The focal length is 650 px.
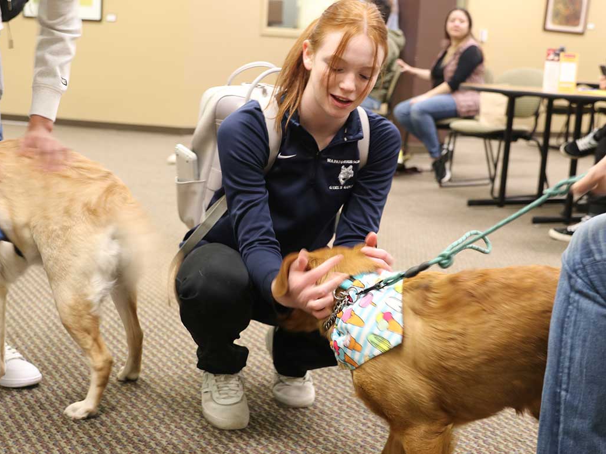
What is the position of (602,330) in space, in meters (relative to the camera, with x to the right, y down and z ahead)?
(0.50, 0.17, 1.11)

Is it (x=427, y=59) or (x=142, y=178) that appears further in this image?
(x=427, y=59)

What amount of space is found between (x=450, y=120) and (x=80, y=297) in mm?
4745

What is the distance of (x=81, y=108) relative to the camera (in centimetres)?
893

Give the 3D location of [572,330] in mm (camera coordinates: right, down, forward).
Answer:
(459, 177, 1130)

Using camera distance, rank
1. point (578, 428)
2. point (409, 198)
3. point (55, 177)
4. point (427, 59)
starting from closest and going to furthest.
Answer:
1. point (578, 428)
2. point (55, 177)
3. point (409, 198)
4. point (427, 59)

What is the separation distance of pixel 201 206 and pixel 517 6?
8.94m

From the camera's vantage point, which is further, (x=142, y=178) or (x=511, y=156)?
(x=511, y=156)

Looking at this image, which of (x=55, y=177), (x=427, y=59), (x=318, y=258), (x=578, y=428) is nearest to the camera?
(x=578, y=428)

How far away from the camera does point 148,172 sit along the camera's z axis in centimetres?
597

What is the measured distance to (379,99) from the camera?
22.1 ft

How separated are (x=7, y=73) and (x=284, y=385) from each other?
8.25 m

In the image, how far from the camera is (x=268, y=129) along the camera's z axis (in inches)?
66.3

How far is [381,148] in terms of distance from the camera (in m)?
1.81

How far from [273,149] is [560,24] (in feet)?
31.2

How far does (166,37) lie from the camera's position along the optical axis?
8.59 meters

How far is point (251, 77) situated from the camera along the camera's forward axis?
8.39 metres

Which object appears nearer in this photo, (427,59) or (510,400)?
(510,400)

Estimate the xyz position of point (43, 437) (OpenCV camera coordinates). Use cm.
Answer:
(-72, 58, 177)

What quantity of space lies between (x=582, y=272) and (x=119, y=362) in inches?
64.7

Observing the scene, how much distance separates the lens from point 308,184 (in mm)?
1759

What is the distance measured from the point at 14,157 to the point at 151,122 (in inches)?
288

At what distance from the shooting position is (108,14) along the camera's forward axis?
28.2 feet
